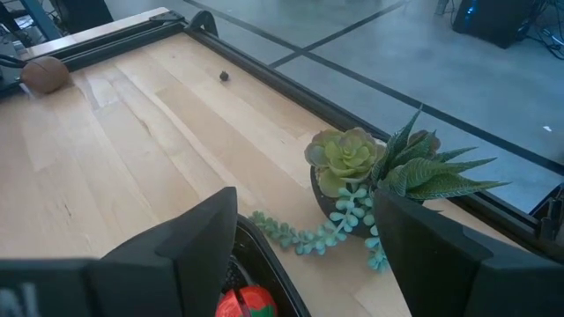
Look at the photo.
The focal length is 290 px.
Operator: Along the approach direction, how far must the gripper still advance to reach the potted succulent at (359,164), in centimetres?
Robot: About 12.5 cm along the axis.
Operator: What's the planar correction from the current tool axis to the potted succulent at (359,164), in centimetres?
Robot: You'd move 5.3 cm right and 3.3 cm down.
